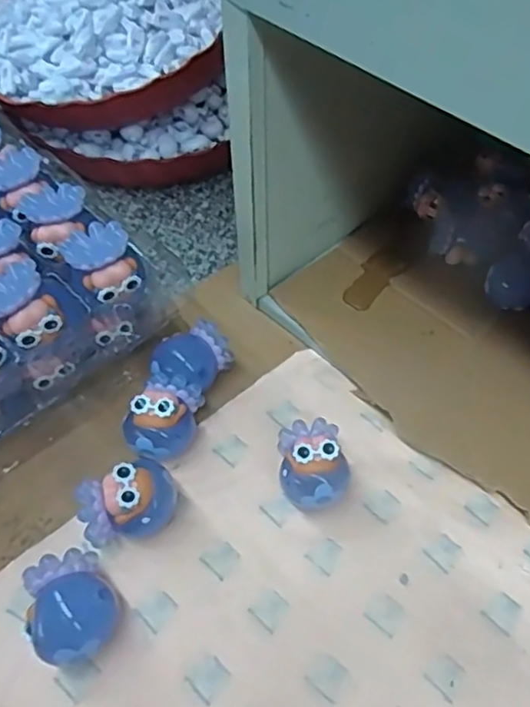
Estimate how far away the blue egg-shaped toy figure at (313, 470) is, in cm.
36.4
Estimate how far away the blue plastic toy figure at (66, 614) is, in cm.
30.9
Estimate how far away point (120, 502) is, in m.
0.324
